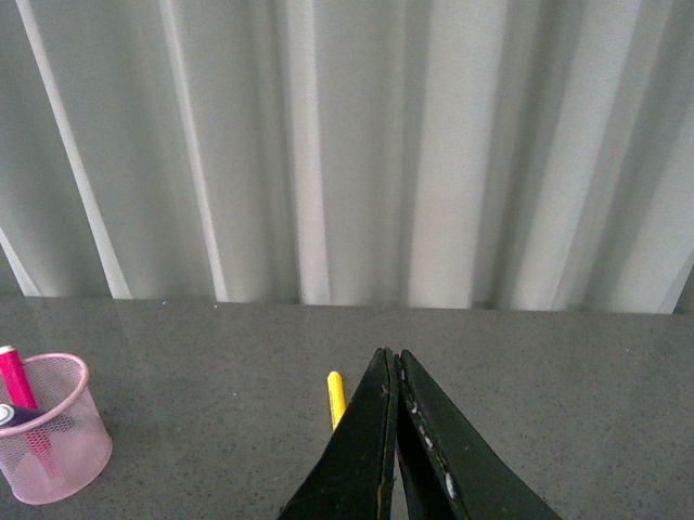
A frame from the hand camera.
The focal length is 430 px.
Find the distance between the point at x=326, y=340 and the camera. 571 mm from the camera.
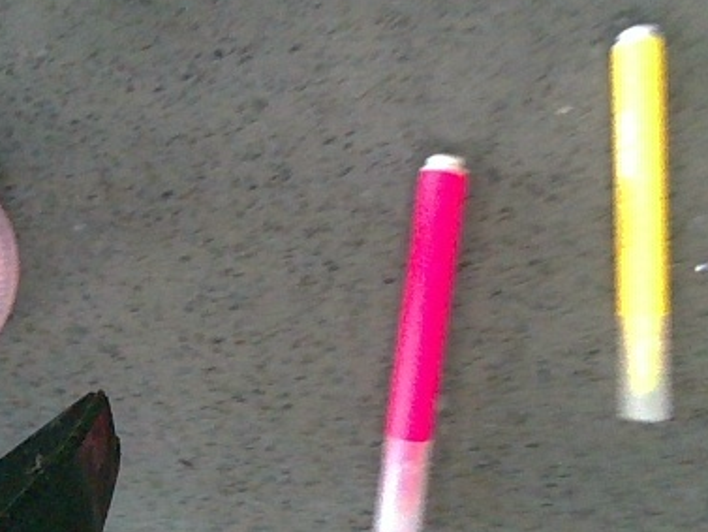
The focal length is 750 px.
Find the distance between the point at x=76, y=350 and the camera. 275 mm from the camera.
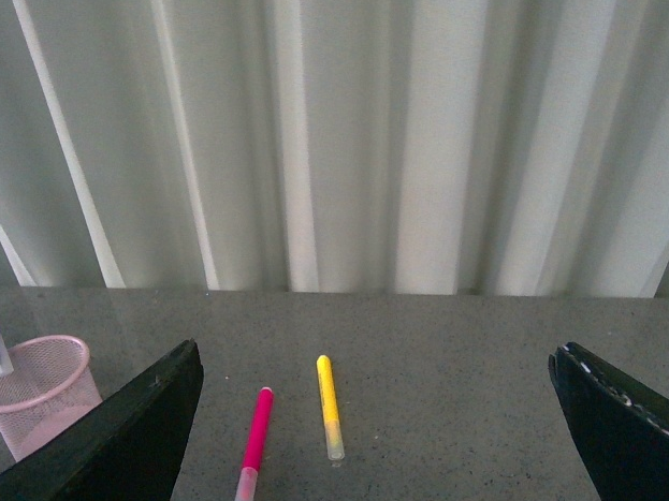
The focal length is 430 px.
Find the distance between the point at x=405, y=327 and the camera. 572 mm from the camera.
